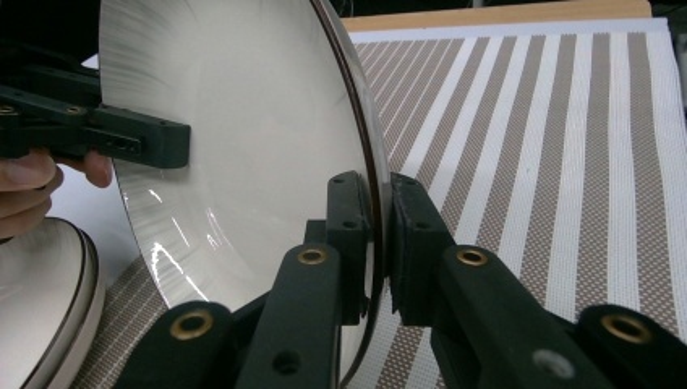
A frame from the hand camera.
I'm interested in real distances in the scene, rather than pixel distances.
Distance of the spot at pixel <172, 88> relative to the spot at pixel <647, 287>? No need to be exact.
23 cm
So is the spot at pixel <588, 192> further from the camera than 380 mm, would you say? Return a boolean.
False
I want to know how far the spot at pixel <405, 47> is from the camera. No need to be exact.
35 cm
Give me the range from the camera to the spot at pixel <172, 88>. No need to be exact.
18 cm
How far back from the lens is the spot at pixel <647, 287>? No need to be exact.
15 cm
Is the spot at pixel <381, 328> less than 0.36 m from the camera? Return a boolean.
True
